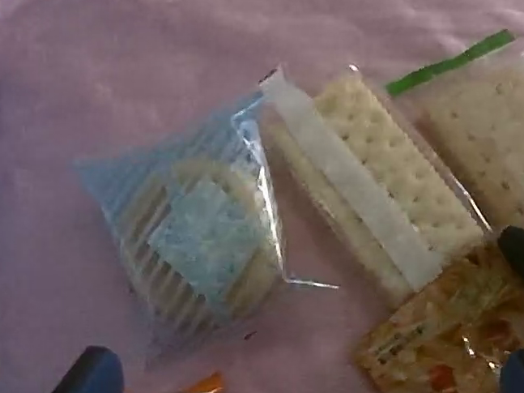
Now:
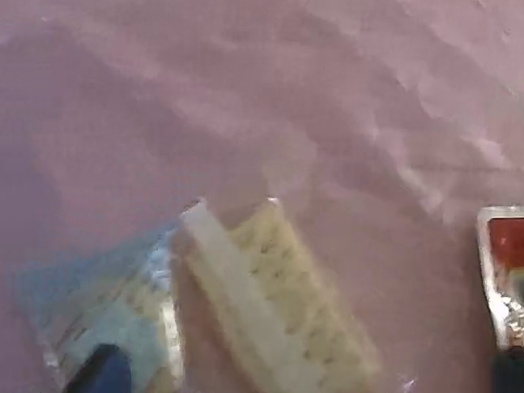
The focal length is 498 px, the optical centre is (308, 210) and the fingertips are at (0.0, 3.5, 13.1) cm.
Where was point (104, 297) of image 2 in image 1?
[185, 177]
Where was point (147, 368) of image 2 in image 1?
[240, 251]
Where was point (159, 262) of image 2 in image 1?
[248, 133]
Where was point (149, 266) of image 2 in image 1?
[236, 138]
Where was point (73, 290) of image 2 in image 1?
[149, 172]
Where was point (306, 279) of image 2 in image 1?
[400, 141]
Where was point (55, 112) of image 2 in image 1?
[88, 44]
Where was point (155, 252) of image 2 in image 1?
[242, 124]
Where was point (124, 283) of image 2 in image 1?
[207, 160]
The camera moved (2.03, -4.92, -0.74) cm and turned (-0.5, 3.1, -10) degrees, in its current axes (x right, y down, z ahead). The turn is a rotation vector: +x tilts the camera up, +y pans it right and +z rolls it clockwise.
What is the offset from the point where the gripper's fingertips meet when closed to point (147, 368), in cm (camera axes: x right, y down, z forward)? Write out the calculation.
In image 1: (240, 251)
Lens distortion: too large to triangulate
Estimated depth ≈ 15.3 cm
Right of the camera ≈ -5.3 cm
Down from the camera ≈ 5.2 cm
From the fingertips = (right, down, depth) - fingertips = (-5.3, 5.2, 15.3) - (0.0, 3.5, 13.1) = (-5.3, 1.7, 2.2) cm
Would closing now pinch that exact spot? no
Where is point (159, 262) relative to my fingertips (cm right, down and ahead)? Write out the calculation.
In image 1: (248, 133)
Lens distortion: small
Without the rotation = (248, 133) rotated by (0.5, -3.1, 10) degrees = (235, 116)
Parallax in y = 116 - 262 = -146 px
Pixels from centre = 116 - 210 = -94 px
Depth = (focal length × move down - pixels from centre × move ahead) / parallax = (498 × (-4.92) - (-94) × (-0.74)) / (-146) = (-2450.16 - 69.56) / (-146) = -2519.72 / (-146) = 17.3 cm
Right of the camera ≈ -5.4 cm
Down from the camera ≈ 1.9 cm
From the fingertips = (right, down, depth) - fingertips = (-5.4, 1.9, 17.3) - (0.0, 3.5, 13.1) = (-5.4, -1.6, 4.2) cm
Would closing now pinch that exact spot? no
